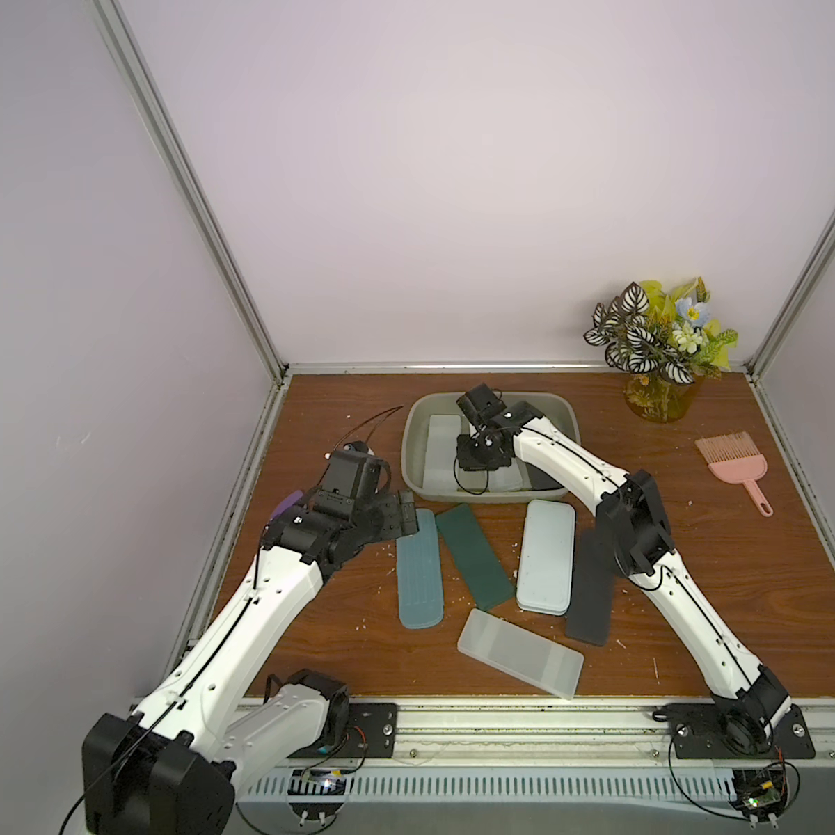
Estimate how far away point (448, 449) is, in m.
1.06
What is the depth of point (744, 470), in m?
1.04
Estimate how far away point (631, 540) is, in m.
0.66
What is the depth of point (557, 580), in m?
0.87
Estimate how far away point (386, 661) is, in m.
0.83
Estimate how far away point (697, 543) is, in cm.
96.1
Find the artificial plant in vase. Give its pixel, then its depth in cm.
(665, 343), 93.1 cm
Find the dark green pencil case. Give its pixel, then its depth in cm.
(486, 582), 89.5 cm
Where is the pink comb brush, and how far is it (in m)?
(734, 458), 1.059 m
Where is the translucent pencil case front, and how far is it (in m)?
(529, 657), 0.804 m
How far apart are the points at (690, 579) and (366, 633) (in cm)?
52.8
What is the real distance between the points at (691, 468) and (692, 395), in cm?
15.7
